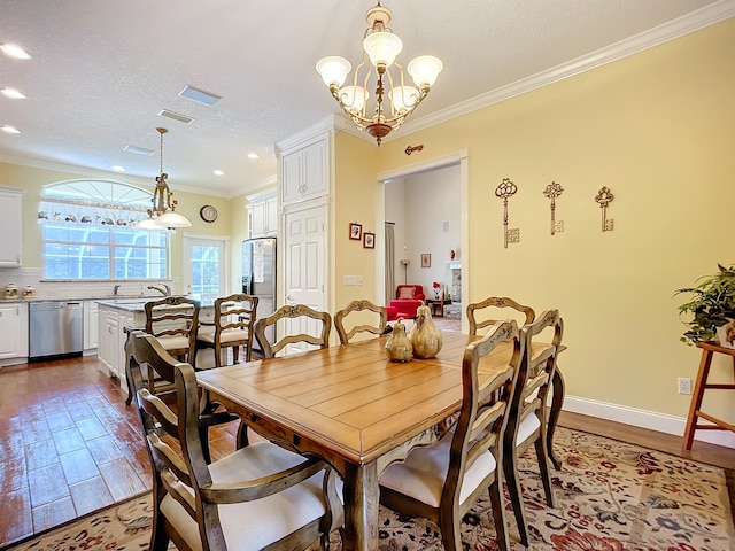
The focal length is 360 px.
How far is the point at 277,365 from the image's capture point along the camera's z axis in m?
1.75

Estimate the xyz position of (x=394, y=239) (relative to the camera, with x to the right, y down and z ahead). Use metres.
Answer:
(0.85, -1.14, 11.30)

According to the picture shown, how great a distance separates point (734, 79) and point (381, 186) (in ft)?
10.5

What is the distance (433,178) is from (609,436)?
31.3 ft

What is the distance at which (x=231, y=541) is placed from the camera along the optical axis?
38.4 inches

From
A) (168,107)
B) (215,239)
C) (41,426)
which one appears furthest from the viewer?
(215,239)

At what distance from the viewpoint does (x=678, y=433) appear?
2.58 meters

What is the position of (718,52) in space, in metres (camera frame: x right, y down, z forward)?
(2.40, -1.53, 2.46)

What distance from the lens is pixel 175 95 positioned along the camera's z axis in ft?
11.5

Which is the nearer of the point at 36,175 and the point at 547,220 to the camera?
the point at 547,220

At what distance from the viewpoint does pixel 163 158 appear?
5.39 m

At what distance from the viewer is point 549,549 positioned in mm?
1525

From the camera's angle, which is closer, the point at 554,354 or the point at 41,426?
the point at 554,354

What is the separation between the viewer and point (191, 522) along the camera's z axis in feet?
3.45

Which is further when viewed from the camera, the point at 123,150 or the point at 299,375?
the point at 123,150

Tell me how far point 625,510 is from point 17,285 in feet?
24.3

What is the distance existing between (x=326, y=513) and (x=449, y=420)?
628 mm

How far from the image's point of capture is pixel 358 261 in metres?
4.36

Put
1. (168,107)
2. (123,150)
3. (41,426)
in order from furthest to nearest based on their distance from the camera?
(123,150), (168,107), (41,426)

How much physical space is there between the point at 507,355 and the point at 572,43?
2498 millimetres

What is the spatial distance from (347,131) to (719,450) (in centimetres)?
422

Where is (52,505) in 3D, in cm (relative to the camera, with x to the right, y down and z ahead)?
(-164, 120, 187)

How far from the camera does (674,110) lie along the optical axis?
2.61 m
